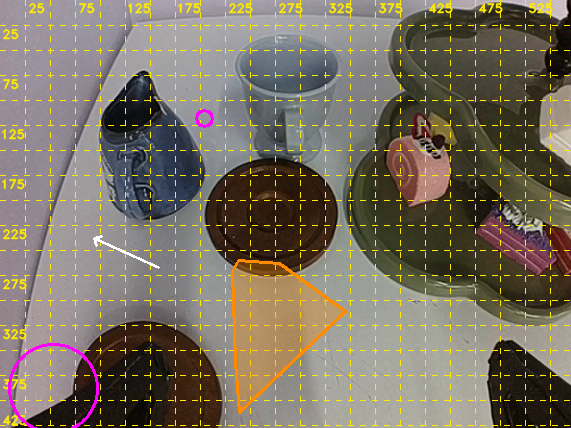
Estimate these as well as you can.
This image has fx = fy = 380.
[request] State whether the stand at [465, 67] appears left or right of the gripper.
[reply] Right
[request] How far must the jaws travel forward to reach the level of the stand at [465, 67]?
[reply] 20.7 cm
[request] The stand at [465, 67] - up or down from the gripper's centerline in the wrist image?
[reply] Up
